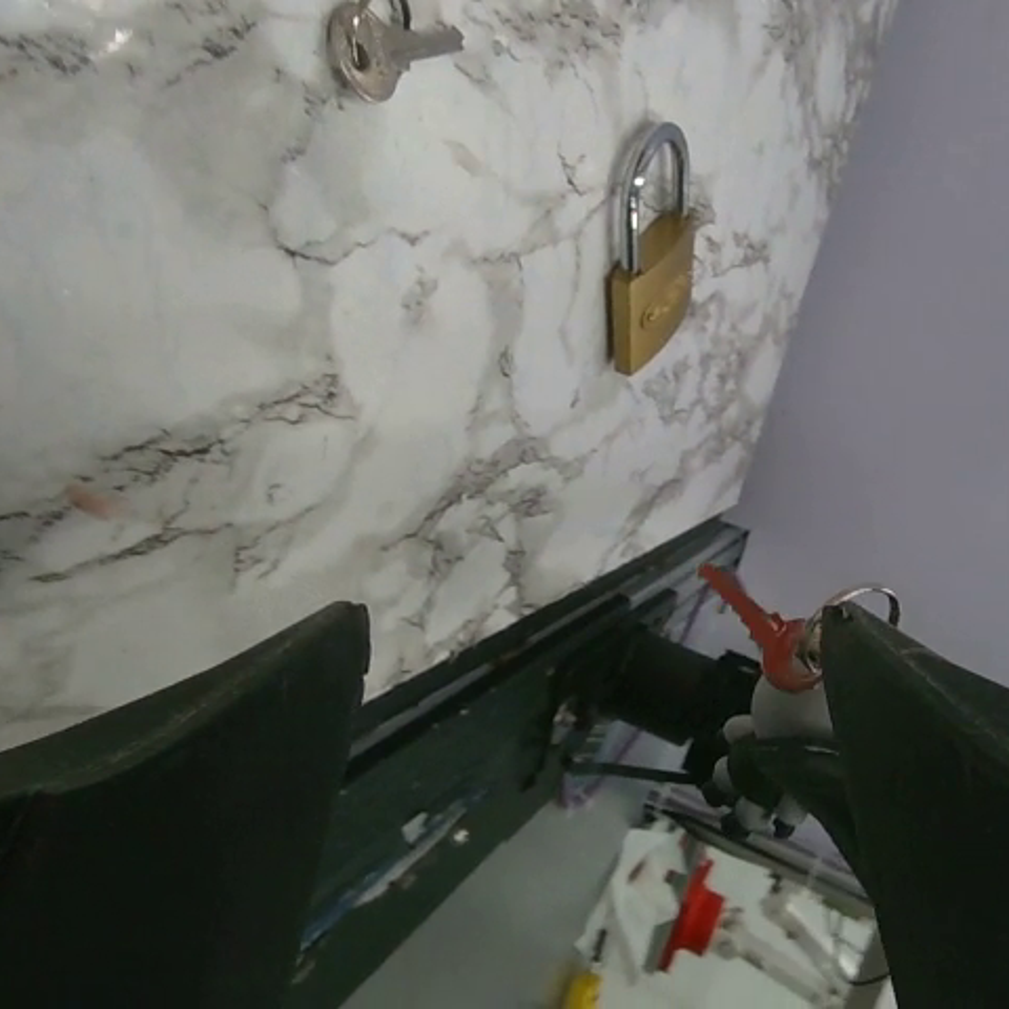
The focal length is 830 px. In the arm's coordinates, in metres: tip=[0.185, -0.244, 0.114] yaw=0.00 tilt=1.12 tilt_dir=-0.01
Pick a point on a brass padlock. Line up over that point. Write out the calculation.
Brass padlock: at (654, 272)
Spot straight below the gripper: (172, 445)
Gap right in the picture: about 0.208 m
Gap up in the picture: about -0.077 m, ignoring height (the point only appears above the landing spot because of the viewpoint)
Picture right, in the arm's axes = (cos(yaw), sin(yaw)) = (cos(0.00), sin(0.00)) = (1.000, 0.000)
Picture up, in the arm's axes = (-sin(yaw), cos(yaw)) = (0.000, 1.000)
Move = gap right * picture right + gap up * picture up = 0.208 * (1.000, 0.000) + (-0.077) * (0.000, 1.000) = (0.208, -0.077) m
Goal = tip + move = (0.185, -0.244) + (0.208, -0.077) = (0.393, -0.321) m
Length of the move = sqrt(0.208^2 + (-0.077)^2) = 0.222 m
Lined up before the move (within 0.02 m)? 0.222 >= 0.02, so no
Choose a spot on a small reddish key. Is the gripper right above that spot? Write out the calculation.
Small reddish key: at (776, 635)
Spot straight below the gripper: (172, 445)
Gap right in the picture: about 0.027 m
Gap up in the picture: about -0.025 m
Picture right, in the arm's axes = (cos(yaw), sin(yaw)) = (cos(0.00), sin(0.00)) = (1.000, 0.000)
Picture up, in the arm's axes = (-sin(yaw), cos(yaw)) = (0.000, 1.000)
Move = gap right * picture right + gap up * picture up = 0.027 * (1.000, 0.000) + (-0.025) * (0.000, 1.000) = (0.027, -0.025) m
Goal = tip + move = (0.185, -0.244) + (0.027, -0.025) = (0.212, -0.269) m
Length of the move = sqrt(0.027^2 + (-0.025)^2) = 0.037 m
Lined up (within 0.02 m)? 0.037 >= 0.02, so no
